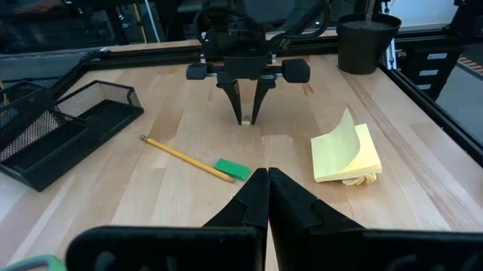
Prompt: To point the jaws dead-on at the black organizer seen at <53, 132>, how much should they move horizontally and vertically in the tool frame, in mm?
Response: 316 millimeters left; 68 millimeters down

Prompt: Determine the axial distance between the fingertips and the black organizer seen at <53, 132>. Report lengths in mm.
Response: Around 269 millimeters

